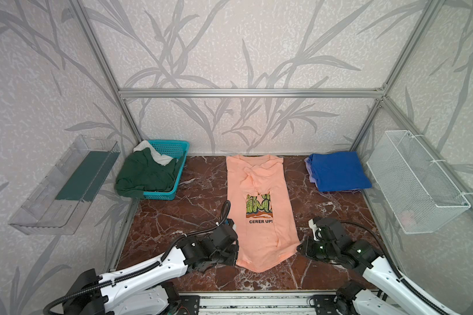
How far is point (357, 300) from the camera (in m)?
0.628
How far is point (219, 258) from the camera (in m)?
0.646
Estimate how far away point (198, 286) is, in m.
0.797
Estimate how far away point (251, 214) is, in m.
0.997
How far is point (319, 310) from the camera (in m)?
0.743
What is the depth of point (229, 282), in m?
0.810
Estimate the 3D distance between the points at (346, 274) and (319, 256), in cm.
25.4
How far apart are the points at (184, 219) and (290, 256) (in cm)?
49.0
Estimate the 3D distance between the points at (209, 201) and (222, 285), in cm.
37.9
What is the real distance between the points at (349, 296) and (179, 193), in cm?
82.0
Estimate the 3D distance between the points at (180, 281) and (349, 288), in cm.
58.9
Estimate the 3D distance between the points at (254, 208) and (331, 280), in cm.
41.9
